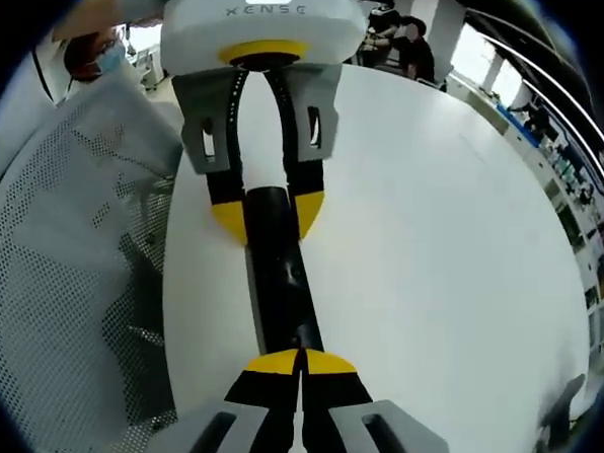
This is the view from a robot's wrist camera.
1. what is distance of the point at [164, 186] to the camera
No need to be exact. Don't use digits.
Twenty-one centimetres
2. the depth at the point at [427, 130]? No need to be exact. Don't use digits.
Thirty-five centimetres
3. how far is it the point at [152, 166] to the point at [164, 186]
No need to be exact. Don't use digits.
Three centimetres
